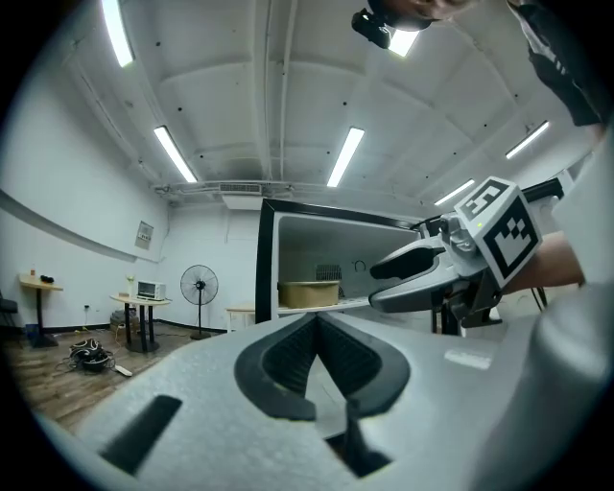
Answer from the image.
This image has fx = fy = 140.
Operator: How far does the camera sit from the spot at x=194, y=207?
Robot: 319.5 cm or so.
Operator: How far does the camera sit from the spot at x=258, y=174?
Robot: 301.0 cm or so.
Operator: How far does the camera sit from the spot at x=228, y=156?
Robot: 241.8 cm or so.
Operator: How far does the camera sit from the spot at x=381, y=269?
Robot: 21.4 cm or so.
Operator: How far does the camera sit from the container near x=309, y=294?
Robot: 25.2 cm or so.
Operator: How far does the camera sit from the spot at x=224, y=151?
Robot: 226.5 cm or so.
